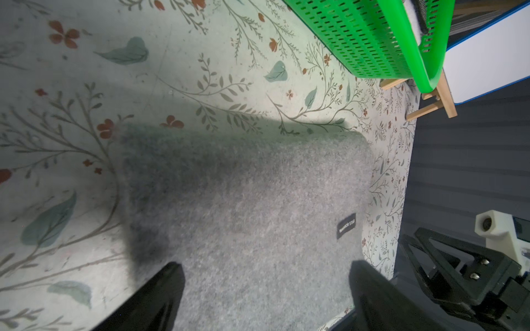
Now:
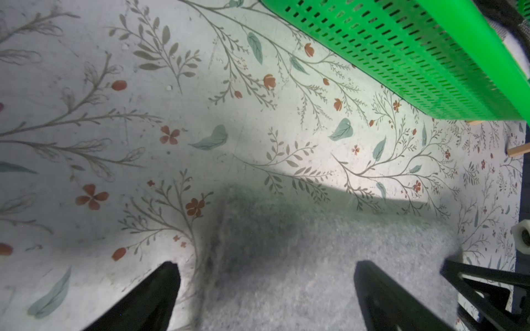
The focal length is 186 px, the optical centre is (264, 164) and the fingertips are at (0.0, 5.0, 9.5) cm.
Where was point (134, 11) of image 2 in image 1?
out of view
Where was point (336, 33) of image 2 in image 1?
out of view
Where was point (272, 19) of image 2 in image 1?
out of view
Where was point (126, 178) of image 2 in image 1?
[1, 80]
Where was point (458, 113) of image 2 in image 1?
[373, 72]
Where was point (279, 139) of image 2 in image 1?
[212, 68]
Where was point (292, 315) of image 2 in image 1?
[227, 234]
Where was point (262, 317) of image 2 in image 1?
[195, 243]
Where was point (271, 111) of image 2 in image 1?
[201, 35]
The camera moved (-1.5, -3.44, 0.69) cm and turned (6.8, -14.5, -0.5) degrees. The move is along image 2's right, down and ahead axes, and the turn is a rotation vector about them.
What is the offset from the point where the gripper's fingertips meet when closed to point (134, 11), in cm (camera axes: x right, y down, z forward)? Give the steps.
Same point in image 1: out of view, so can't triangulate
Depth ≈ 11.6 cm
Right of the camera ≈ -8.1 cm
Down from the camera ≈ -9.0 cm
From the fingertips = (right, down, depth) - fingertips = (-8.1, -9.0, 11.6) - (0.0, 5.0, 9.5) = (-8.1, -14.0, 2.1) cm
Between the fingers? no
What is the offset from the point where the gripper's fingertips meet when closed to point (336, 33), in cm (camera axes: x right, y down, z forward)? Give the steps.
Same point in image 1: out of view, so can't triangulate
Depth ≈ 14.5 cm
Right of the camera ≈ 5.6 cm
Down from the camera ≈ -9.6 cm
From the fingertips = (right, down, depth) - fingertips = (5.6, -9.6, 14.5) - (0.0, 5.0, 9.5) = (5.6, -14.6, 5.0) cm
Between the fingers? no
